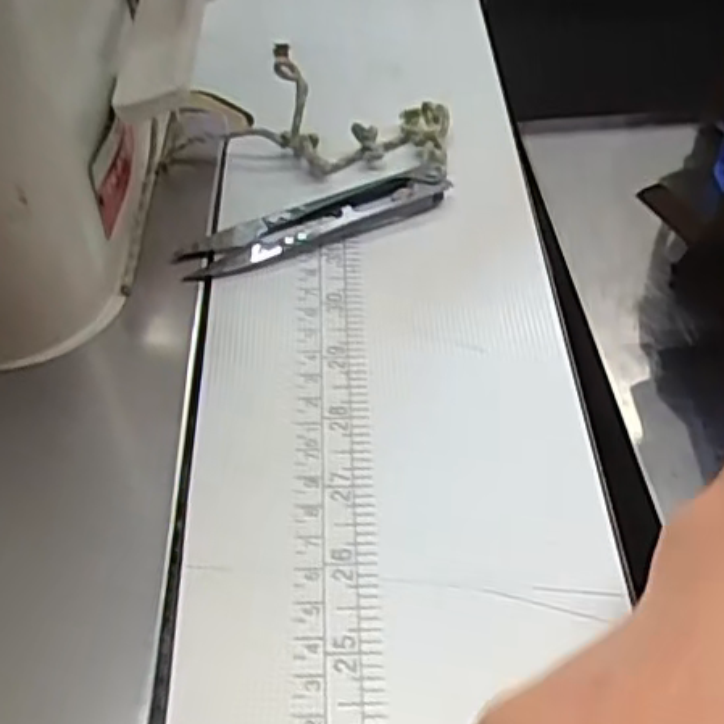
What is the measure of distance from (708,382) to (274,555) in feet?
1.533

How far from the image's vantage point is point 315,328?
1.033ft

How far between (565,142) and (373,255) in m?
0.533

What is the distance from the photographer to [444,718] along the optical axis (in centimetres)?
22.6

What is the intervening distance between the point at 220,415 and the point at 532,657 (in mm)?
117

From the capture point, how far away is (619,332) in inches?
26.60

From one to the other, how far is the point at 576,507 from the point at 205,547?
4.45 inches

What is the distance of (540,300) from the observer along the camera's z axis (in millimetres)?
318

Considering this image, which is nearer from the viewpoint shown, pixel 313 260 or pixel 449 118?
pixel 313 260

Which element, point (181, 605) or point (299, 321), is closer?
point (181, 605)

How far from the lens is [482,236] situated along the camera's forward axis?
34.4 cm

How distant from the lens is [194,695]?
0.754 ft

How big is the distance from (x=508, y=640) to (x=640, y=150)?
0.668 m

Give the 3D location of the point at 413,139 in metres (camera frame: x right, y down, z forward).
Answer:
(0.021, -0.091, 0.382)

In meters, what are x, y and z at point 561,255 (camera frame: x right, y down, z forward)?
(0.156, -0.083, 0.730)

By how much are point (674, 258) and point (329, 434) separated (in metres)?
0.510

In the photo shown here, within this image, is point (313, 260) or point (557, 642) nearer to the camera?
point (557, 642)

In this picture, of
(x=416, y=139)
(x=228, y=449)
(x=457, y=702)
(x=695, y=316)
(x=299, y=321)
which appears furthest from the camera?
(x=695, y=316)

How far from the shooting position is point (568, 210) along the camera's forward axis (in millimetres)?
751

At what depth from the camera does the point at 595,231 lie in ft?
2.429

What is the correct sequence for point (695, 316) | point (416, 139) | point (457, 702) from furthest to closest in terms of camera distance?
1. point (695, 316)
2. point (416, 139)
3. point (457, 702)

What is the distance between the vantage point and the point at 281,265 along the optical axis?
335 millimetres

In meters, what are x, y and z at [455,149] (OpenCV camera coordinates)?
(0.038, -0.086, 0.376)
